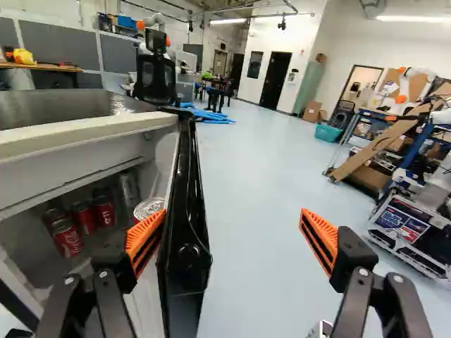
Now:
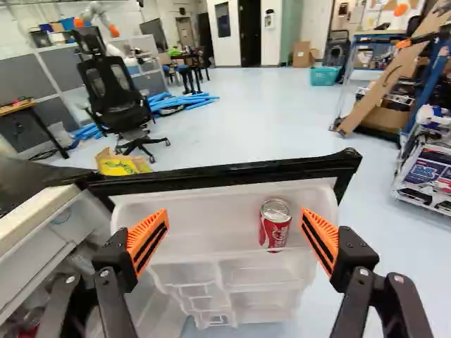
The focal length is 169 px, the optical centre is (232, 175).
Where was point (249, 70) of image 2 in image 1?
[265, 110]
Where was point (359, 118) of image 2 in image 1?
[349, 171]
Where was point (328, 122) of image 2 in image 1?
[322, 168]
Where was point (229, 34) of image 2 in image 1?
[256, 77]
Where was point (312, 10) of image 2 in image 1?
[329, 80]
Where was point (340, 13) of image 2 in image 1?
[351, 89]
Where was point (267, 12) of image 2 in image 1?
[292, 70]
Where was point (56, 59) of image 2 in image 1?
[111, 44]
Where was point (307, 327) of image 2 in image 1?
[274, 311]
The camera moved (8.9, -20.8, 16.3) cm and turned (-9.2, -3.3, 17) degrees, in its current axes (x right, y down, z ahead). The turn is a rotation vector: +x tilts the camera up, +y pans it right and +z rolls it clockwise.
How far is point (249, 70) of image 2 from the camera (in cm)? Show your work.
In image 1: (265, 110)
Lens distortion: small
With the camera's turn undone = (265, 110) rotated by (9.2, 3.3, -17) degrees = (252, 67)
Shift in x = 252 - 249 = 3 px, too small to triangulate
Depth by eye: about 581.2 cm
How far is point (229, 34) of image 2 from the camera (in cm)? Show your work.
In image 1: (256, 77)
Lens distortion: small
With the camera's turn undone = (256, 77) rotated by (9.2, 3.3, -17) degrees = (231, 32)
Shift in x = 231 - 229 = 2 px, too small to triangulate
Depth by eye: about 592.7 cm
